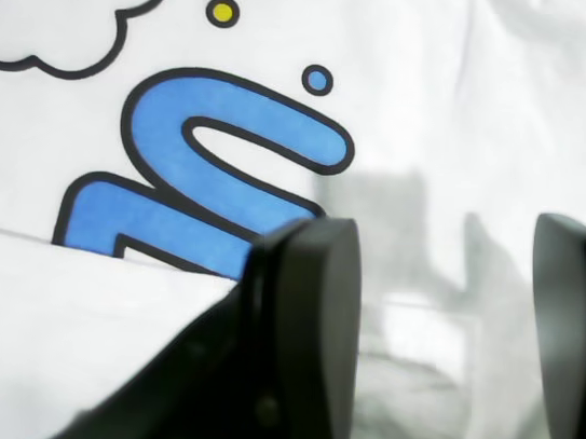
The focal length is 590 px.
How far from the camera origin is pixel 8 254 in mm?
195

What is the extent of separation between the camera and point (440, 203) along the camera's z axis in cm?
20.1

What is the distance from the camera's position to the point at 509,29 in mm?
211

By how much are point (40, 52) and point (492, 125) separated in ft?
0.470

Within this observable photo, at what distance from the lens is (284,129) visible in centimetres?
20.3

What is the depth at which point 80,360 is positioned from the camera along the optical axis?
0.623 feet

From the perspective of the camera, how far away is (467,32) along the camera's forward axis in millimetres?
210

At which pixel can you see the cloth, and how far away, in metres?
(502, 40), 0.210 metres

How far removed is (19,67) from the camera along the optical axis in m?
0.202

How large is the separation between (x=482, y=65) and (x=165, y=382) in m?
0.174

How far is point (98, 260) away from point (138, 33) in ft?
0.233

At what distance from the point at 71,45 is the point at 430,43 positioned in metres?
0.112

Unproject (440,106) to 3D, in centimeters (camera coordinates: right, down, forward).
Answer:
(5.2, -4.0, 20.6)

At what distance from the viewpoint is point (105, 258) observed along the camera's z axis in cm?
19.6

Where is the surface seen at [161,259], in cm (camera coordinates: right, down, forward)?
(-3.9, 1.3, 19.7)
